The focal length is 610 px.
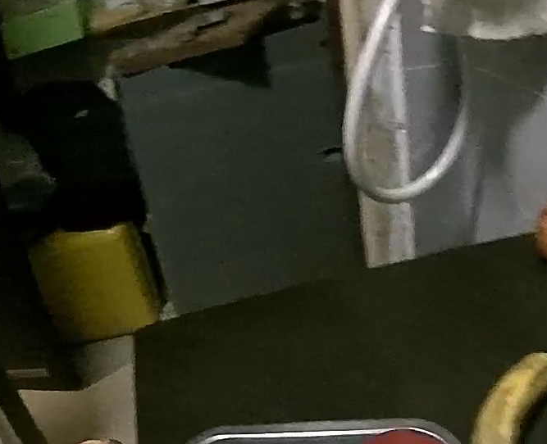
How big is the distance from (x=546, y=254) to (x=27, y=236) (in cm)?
151.0

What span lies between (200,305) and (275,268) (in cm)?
19.1

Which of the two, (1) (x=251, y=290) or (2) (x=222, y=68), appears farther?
(1) (x=251, y=290)

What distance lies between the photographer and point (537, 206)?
698mm

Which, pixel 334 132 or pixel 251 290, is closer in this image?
pixel 334 132

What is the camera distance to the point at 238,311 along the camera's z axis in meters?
0.601

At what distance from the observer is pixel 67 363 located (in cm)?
169.9

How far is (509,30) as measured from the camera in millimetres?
580

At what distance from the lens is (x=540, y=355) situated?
0.427 metres

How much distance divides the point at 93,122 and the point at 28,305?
0.533 meters

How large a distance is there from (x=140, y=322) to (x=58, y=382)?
0.328 metres

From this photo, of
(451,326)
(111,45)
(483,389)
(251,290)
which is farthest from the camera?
(111,45)

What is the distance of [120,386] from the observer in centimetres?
169.6

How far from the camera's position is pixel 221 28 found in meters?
1.169

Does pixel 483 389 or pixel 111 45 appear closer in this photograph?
pixel 483 389

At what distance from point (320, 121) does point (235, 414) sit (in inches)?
34.16

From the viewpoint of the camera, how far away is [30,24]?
69.52 inches

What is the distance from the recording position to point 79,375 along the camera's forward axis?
177.3 cm

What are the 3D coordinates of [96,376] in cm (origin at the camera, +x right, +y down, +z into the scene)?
(-54.6, 44.1, 175.7)

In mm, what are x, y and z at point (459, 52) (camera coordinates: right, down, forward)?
(241, -236, 785)

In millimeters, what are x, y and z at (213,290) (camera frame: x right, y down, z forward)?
(-134, 149, 1360)

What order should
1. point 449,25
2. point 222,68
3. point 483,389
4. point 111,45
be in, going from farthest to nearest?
1. point 111,45
2. point 222,68
3. point 449,25
4. point 483,389

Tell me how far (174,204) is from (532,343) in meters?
0.893
